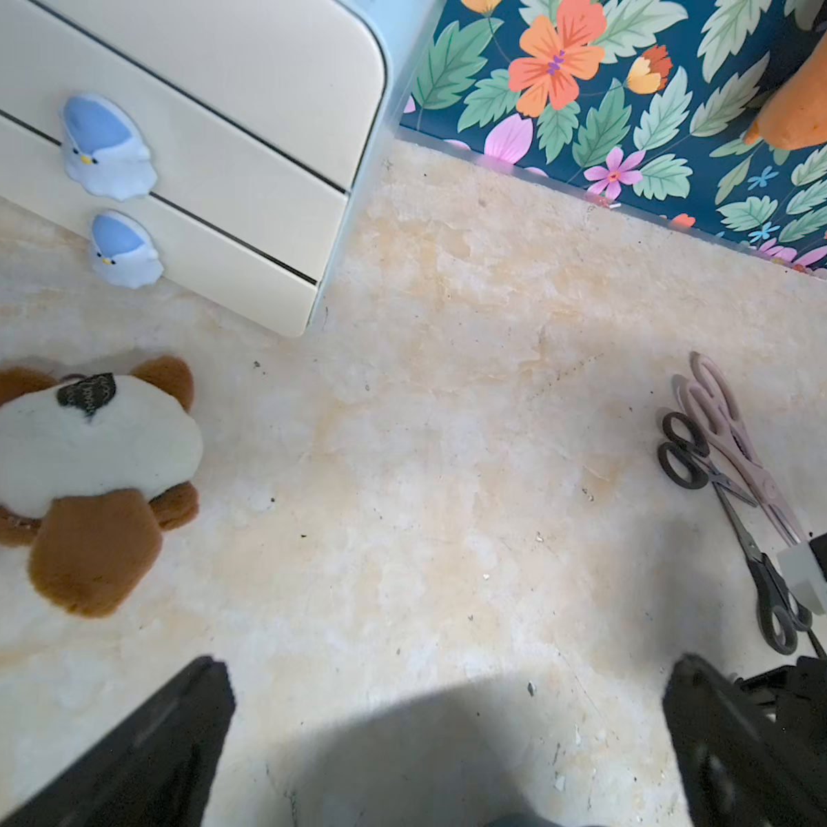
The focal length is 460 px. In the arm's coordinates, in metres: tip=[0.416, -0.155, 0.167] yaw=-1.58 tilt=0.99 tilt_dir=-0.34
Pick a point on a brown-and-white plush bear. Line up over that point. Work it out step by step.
Brown-and-white plush bear: pixel (82, 471)
Going straight down, the gripper lands at: (315, 662)
Offset right in the picture ≈ -0.102 m
Offset up in the picture ≈ 0.061 m
Picture right, in the arm's axes = (cos(yaw), sin(yaw)) = (cos(-1.58), sin(-1.58)) = (-0.009, -1.000)
Picture up, in the arm's axes = (-sin(yaw), cos(yaw)) = (1.000, -0.009)
Move = offset right * picture right + offset up * picture up = -0.102 * (-0.009, -1.000) + 0.061 * (1.000, -0.009) = (0.062, 0.101) m
New position = tip + move = (0.416, -0.155) + (0.062, 0.101) = (0.478, -0.054) m
Distance to move = sqrt(0.062^2 + 0.101^2) = 0.119 m
Already lined up (within 0.02 m)? 0.119 >= 0.02, so no
